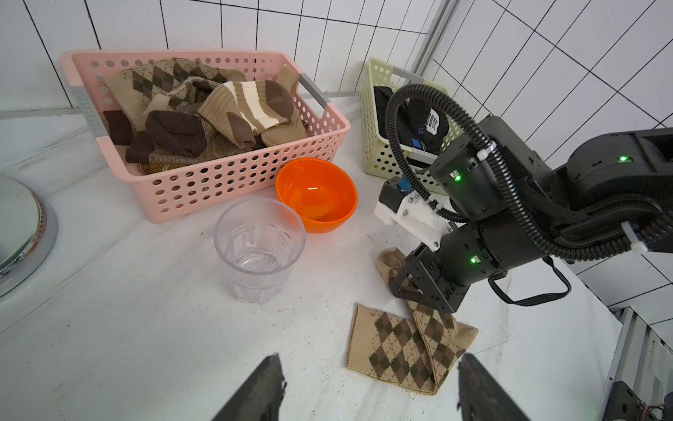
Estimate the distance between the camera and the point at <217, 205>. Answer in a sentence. The distance from the camera to the point at <217, 205> is 37.3 centimeters.
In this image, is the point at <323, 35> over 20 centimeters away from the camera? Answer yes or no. Yes
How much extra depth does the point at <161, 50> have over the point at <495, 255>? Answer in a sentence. Relative to the point at <495, 255>, the point at <161, 50> is further back by 16.5 centimeters.
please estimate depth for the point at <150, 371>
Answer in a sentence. The scene depth at the point at <150, 371> is 25.7 centimeters.
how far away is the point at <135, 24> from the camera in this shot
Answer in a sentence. The depth of the point at <135, 24> is 40.0 centimeters.
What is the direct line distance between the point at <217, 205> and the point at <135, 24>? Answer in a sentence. Between the point at <217, 205> and the point at <135, 24>, the distance is 26.3 centimeters.
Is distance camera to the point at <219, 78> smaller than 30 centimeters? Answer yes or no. No
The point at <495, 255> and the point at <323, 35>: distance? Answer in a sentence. Measured in 3D, the distance from the point at <495, 255> to the point at <323, 35> is 51.5 centimeters.
